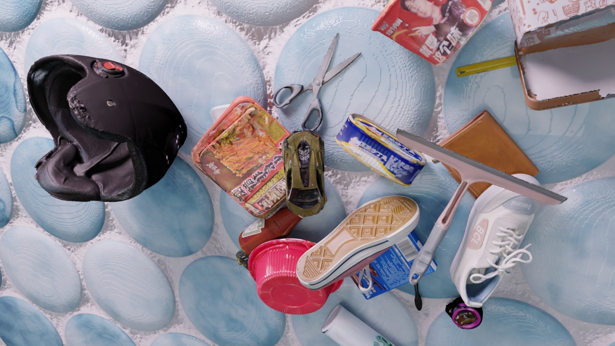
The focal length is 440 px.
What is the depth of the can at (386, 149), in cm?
72.0
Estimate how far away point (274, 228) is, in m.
0.82
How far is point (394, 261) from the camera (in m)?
0.81
